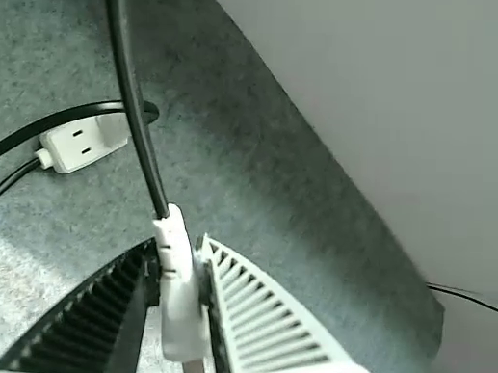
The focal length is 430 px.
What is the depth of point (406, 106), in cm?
36.0
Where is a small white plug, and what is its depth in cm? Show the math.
Location: (184, 315)
Endpoints: (161, 295), (199, 292)
Apparent size = √((199 − 161)² + (295 − 292)²) = 38 px
True size ≈ 1.1 cm
Depth = focal length × true size ÷ apparent size = 430 × 1.1 ÷ 38 = 12.4 cm
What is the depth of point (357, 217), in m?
0.488
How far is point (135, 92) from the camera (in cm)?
10.2
